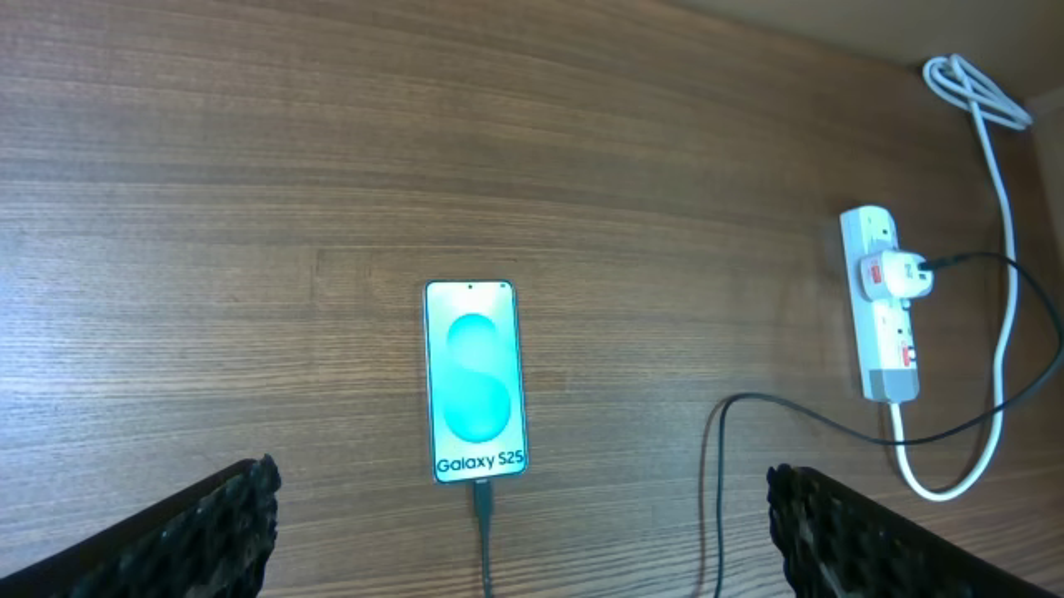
To grasp the phone, the gripper must open about 0.07 m.
In real life, the phone is about 0.14 m long.
